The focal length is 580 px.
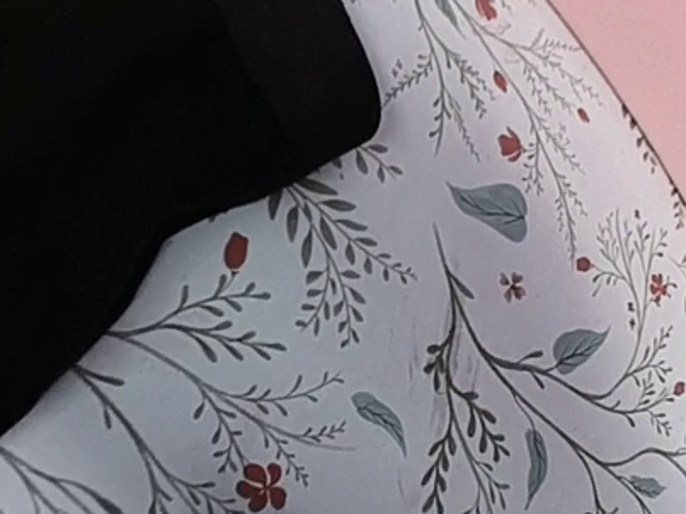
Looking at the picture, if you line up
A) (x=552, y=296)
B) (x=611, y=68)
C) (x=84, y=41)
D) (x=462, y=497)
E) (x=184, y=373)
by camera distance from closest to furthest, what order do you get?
(x=84, y=41) < (x=184, y=373) < (x=462, y=497) < (x=552, y=296) < (x=611, y=68)

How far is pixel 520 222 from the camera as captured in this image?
0.629ft

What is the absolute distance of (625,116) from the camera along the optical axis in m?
0.229

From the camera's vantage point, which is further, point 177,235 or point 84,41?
point 177,235

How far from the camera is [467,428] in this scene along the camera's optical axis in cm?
17.2

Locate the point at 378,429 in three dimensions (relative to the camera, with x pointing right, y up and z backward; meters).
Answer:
(0.010, -0.049, -0.159)

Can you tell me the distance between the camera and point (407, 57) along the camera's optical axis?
181mm

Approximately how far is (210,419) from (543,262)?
123mm

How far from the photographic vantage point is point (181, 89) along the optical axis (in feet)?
0.424

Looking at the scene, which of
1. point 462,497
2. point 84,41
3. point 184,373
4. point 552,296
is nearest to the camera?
point 84,41

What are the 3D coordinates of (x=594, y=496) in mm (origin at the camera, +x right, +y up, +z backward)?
(96, -90, -194)

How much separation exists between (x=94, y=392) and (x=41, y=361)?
0.018m

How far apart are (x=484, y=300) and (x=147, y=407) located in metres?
0.107

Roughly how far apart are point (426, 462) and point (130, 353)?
0.091 m

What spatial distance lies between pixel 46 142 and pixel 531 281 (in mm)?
154

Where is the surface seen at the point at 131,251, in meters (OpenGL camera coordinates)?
(-0.049, 0.001, -0.128)

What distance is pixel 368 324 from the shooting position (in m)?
0.162

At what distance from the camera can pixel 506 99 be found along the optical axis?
0.197 m

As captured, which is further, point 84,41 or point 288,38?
point 288,38

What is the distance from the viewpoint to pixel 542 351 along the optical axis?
0.189 m

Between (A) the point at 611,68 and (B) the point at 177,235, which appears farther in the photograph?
(A) the point at 611,68

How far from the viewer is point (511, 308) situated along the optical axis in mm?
185

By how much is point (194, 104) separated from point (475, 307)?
0.104 meters
